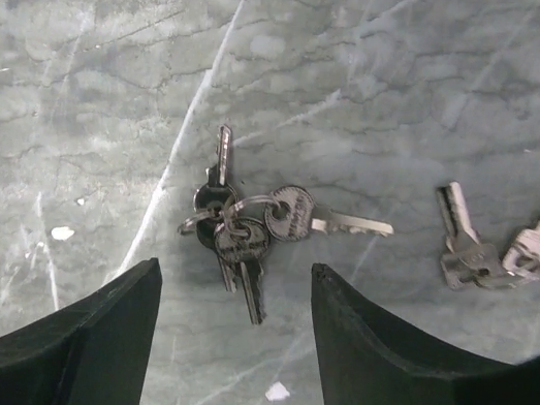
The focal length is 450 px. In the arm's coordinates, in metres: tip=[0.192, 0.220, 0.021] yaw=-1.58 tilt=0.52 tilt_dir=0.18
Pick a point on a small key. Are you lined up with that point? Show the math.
Small key: pixel (538, 247)
Spot straight below the gripper: (237, 254)
Offset right in the image ≈ 0.103 m
Offset up in the image ≈ 0.007 m
Image right, in the arm's axes = (cos(yaw), sin(yaw)) = (cos(-1.58), sin(-1.58)) = (-0.009, -1.000)
Image up, in the arm's axes = (-sin(yaw), cos(yaw)) = (1.000, -0.009)
Move = offset right × image right + offset up × image up = 0.103 × (-0.009, -1.000) + 0.007 × (1.000, -0.009) = (0.006, -0.103) m
Target = tip + move = (0.192, 0.220) + (0.006, -0.103) = (0.198, 0.117) m
Distance to move = √(0.006² + (-0.103)²) = 0.103 m
Lined up (within 0.02 m)? 0.103 ≥ 0.02, so no
